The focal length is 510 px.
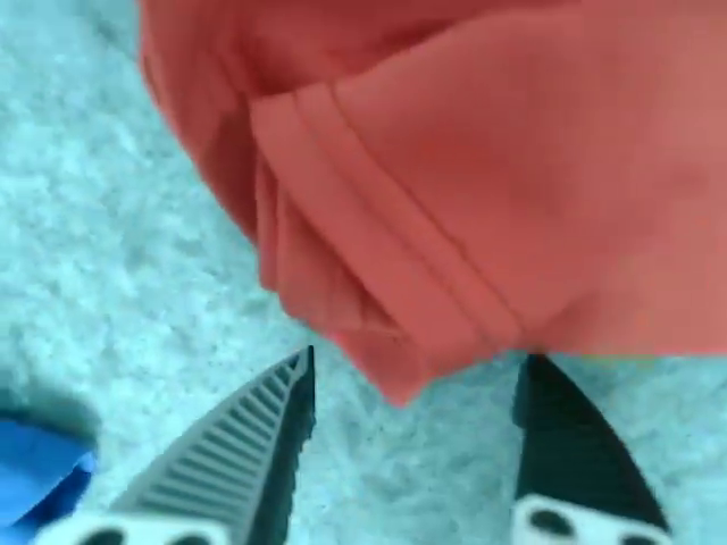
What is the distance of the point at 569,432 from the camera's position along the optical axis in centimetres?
9.5

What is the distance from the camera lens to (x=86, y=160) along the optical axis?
11.4 cm

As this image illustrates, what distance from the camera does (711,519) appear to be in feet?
0.650

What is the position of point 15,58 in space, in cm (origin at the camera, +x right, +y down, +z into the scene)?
(-7.0, -4.4, 10.3)

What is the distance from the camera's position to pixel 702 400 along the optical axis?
0.164m

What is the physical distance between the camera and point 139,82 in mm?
107

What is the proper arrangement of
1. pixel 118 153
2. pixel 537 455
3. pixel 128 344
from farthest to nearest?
pixel 128 344 > pixel 118 153 > pixel 537 455

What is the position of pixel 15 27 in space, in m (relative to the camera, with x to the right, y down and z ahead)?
(-0.068, -0.049, 0.101)

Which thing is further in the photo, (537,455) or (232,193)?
(232,193)

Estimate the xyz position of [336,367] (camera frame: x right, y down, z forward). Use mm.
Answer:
(-7, 27, 146)

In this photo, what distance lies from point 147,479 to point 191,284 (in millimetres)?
57

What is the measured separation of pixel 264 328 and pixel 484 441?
8.1 cm

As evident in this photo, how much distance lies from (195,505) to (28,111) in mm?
88

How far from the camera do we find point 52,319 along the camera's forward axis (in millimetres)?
134

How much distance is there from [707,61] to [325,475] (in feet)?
0.496

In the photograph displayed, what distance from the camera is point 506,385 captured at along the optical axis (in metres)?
0.154

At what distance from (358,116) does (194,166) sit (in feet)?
0.128

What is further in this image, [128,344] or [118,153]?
[128,344]

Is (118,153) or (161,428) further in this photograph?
(161,428)

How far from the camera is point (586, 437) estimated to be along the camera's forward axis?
0.307 feet

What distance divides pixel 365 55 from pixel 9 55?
0.072 m

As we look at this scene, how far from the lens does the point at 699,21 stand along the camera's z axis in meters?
0.104

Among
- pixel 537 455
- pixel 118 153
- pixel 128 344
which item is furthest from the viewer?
pixel 128 344
